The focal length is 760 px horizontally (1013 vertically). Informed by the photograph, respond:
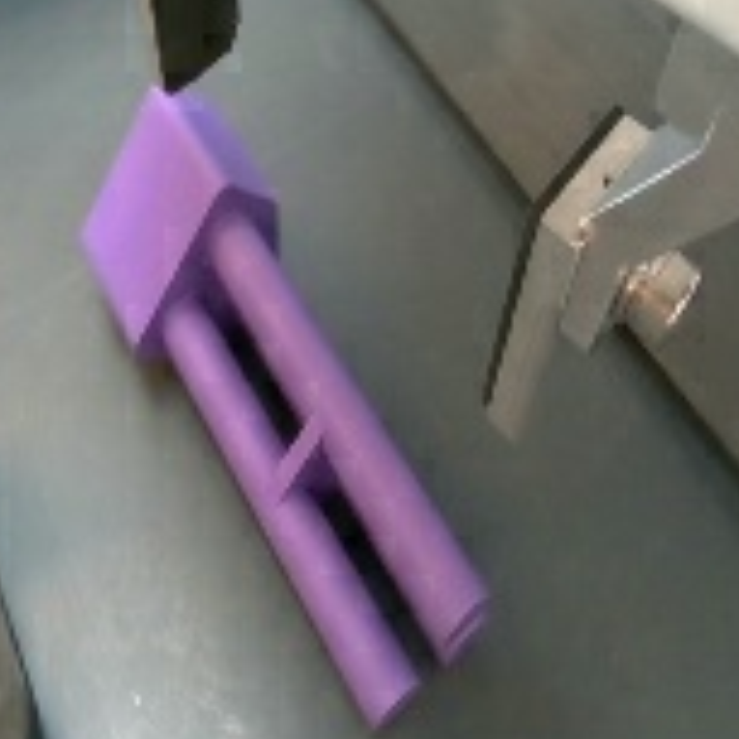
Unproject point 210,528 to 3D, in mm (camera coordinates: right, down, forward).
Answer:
(-49, 37, 228)

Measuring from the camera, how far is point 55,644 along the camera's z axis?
210mm

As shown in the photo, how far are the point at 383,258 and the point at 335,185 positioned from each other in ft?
0.11

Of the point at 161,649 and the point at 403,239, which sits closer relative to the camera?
the point at 161,649

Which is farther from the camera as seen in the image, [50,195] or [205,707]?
[50,195]

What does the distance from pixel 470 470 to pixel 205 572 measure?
3.38 inches

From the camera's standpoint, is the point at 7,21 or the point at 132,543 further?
the point at 7,21

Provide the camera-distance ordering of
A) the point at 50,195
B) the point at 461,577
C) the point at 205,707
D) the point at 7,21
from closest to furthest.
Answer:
the point at 461,577 → the point at 205,707 → the point at 50,195 → the point at 7,21

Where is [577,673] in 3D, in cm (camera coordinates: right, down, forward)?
(5.8, 6.4, 21.8)

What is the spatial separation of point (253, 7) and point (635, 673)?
0.25 m

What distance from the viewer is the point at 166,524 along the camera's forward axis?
0.23 metres

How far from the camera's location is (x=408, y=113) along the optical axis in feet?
1.01

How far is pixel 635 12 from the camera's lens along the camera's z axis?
10.27 inches

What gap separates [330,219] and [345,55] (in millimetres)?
72

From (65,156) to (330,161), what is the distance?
10.6cm

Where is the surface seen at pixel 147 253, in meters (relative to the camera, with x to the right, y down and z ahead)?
(-0.069, -0.027, 0.227)

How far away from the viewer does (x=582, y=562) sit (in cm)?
23.3

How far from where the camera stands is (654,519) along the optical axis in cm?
24.0

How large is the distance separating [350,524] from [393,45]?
0.563 ft

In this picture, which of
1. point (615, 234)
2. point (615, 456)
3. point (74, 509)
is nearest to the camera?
point (615, 234)

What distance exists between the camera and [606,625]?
0.23 meters

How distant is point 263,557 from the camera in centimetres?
22.6

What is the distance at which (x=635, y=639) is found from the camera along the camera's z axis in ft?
0.73
